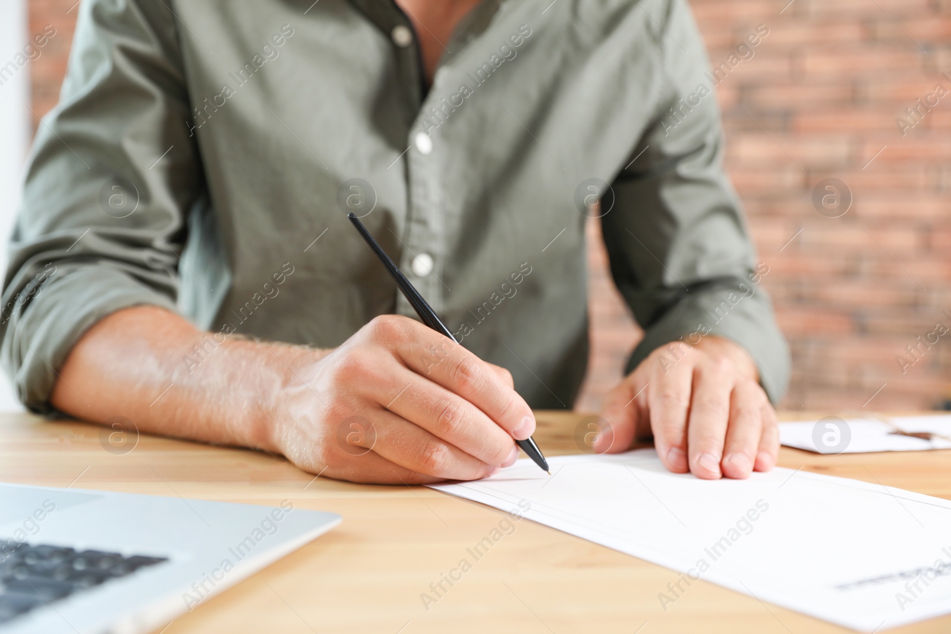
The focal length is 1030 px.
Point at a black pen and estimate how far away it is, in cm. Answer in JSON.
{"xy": [433, 320], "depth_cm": 40.9}
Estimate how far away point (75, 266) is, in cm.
49.0
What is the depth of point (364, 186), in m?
0.559
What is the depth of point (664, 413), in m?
0.437
